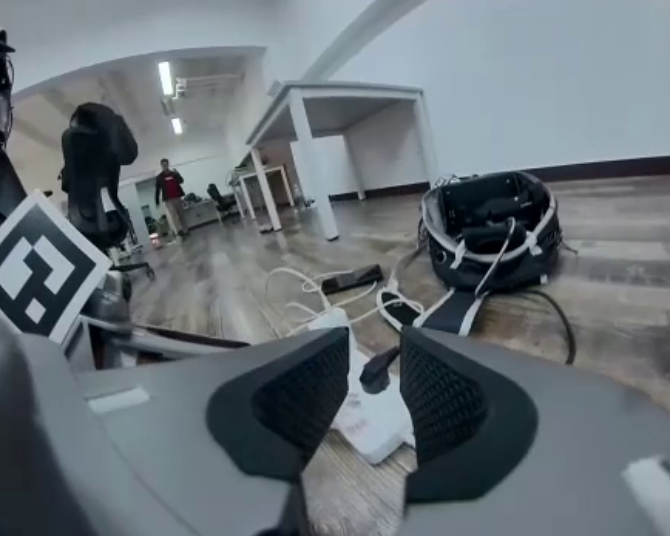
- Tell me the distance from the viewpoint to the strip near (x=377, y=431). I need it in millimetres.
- 225 millimetres
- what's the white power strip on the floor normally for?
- powering several devices from one outlet
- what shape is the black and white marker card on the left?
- It's a square, tilted so it looks like a diamond.
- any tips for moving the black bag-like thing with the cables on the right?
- Check that its cables are free before lifting it, so nothing gets yanked.
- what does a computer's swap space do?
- It uses part of the disk as overflow when RAM fills up.
